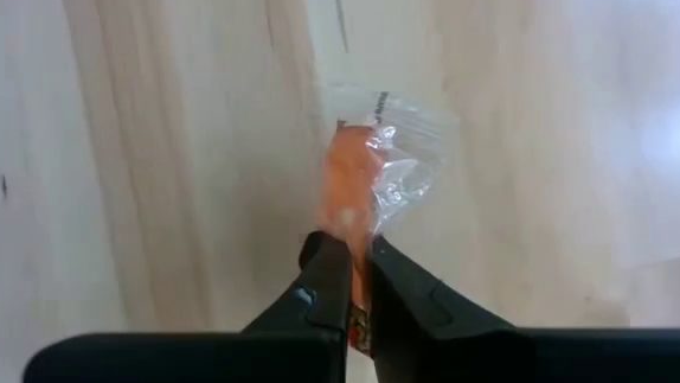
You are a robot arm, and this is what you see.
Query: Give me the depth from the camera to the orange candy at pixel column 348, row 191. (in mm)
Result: 105
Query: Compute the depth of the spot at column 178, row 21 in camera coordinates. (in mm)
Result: 119
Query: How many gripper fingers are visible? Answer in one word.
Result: Two
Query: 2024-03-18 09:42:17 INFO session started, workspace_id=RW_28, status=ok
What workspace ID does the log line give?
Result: RW_28
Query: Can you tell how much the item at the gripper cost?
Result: No, the photo doesn't show its price
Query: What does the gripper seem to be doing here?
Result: Picking up or placing a small packaged item
